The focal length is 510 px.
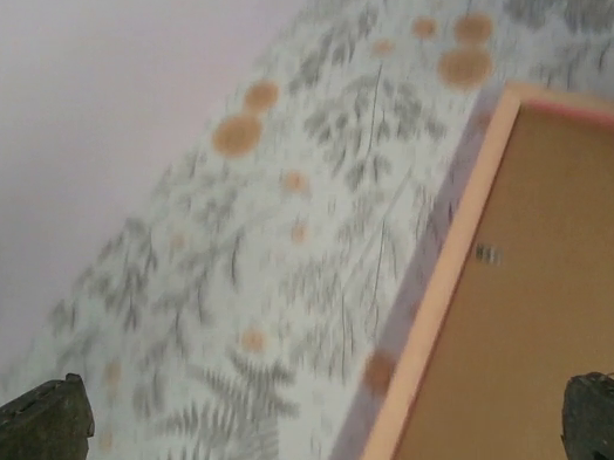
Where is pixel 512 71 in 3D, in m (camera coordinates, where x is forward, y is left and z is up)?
(0.367, -0.151, 0.116)

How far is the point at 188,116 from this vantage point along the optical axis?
388 millimetres

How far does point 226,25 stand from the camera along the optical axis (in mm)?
380

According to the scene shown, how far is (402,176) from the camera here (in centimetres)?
34.8

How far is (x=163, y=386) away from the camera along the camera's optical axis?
1.044 feet

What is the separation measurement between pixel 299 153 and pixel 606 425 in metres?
0.313

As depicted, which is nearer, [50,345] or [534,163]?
[534,163]

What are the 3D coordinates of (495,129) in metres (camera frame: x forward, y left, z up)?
(0.329, -0.123, 0.066)

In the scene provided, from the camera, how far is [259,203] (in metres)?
0.364

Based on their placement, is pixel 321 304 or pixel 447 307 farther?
pixel 321 304

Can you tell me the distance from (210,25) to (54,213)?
17.1 cm

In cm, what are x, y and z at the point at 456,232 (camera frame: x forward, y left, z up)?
(30.7, -9.1, -0.1)

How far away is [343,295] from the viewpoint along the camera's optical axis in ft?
1.048

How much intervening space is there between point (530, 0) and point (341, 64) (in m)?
0.157

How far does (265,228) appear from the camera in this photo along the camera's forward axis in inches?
13.90

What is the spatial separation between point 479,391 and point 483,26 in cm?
27.9

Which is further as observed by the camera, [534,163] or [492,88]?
[492,88]

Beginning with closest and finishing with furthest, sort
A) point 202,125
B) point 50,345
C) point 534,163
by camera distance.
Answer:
point 534,163, point 50,345, point 202,125

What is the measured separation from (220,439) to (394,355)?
11.2 cm

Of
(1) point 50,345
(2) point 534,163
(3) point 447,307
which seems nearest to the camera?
(3) point 447,307

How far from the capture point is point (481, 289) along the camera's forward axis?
293 millimetres

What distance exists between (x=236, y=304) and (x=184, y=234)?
2.76 inches

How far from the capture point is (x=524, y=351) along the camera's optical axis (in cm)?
27.2
